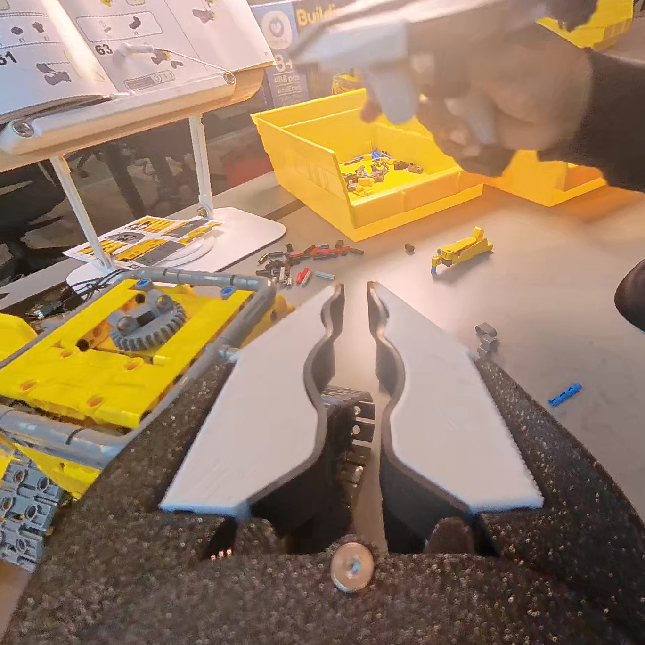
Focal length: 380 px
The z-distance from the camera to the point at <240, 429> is 79 millimeters.
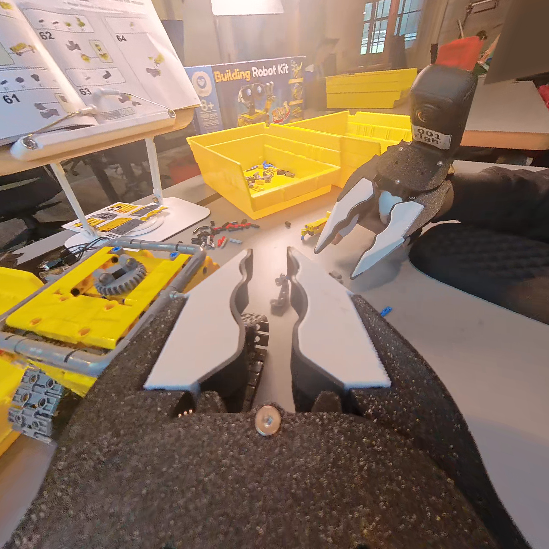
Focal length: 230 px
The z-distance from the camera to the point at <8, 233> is 2014 millimeters.
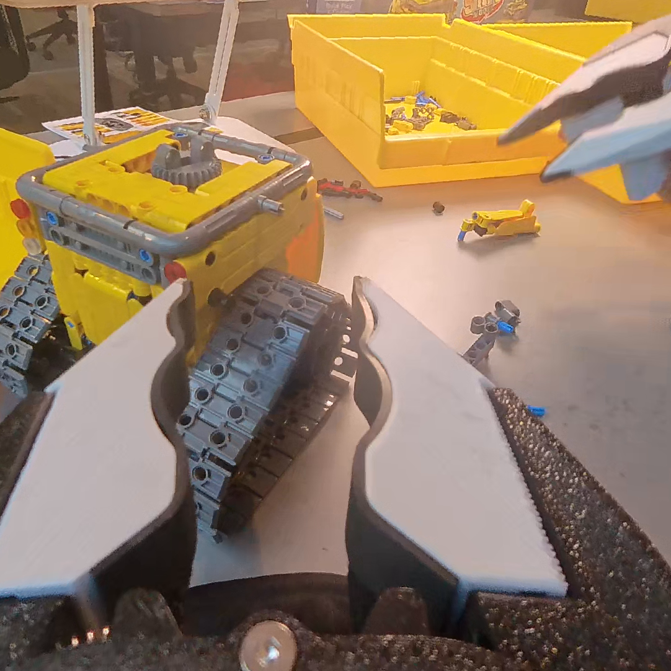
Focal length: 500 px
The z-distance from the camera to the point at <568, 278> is 386 millimeters.
